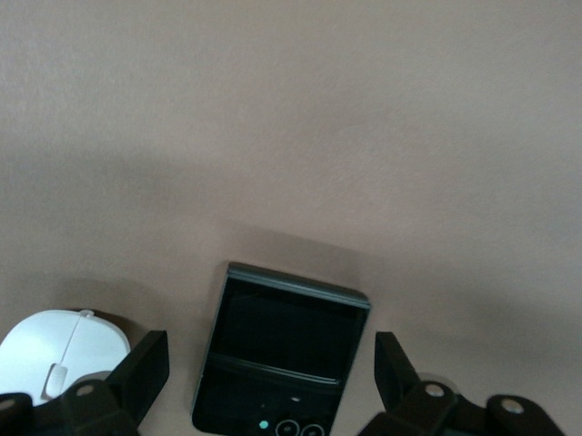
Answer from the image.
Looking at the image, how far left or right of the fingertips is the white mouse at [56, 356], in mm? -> Left 91 mm.
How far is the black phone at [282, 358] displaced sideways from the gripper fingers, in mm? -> Right 5 mm.
